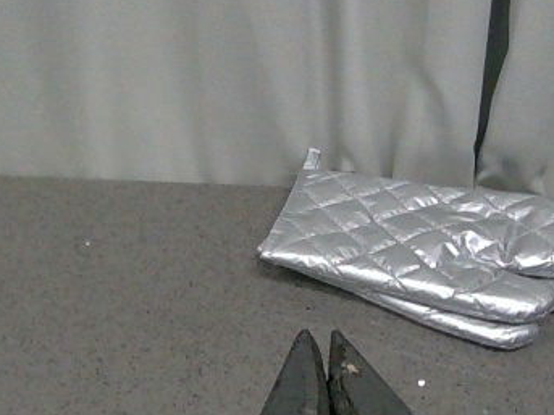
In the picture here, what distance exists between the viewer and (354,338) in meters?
0.475

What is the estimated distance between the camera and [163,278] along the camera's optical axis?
1.709 feet

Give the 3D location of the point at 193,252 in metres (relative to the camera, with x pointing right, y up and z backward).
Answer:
(-0.073, -0.039, -0.554)

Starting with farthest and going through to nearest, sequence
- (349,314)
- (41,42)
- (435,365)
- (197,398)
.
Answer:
(41,42) > (349,314) > (435,365) > (197,398)

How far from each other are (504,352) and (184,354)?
0.233m

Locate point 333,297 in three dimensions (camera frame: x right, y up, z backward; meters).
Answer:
(0.044, -0.072, -0.511)

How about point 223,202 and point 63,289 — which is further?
point 223,202

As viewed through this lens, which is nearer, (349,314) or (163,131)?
(349,314)

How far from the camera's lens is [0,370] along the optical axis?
0.427 m

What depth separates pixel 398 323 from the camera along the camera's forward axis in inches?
19.40

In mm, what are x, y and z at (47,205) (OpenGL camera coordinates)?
(-218, 1, -603)

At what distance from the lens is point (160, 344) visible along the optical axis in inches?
17.93

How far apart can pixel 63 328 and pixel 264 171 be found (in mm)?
262

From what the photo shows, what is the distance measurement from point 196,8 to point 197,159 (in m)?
0.146

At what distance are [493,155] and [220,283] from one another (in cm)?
29.8

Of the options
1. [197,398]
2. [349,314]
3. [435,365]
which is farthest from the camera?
[349,314]

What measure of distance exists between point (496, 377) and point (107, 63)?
42.3 cm

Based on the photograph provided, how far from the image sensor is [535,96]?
0.596 meters

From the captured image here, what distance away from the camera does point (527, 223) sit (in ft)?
1.775

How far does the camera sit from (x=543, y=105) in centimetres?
60.2

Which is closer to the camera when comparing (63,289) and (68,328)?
(68,328)

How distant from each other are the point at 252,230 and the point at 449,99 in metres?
0.215

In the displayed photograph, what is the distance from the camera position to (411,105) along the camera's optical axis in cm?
61.0
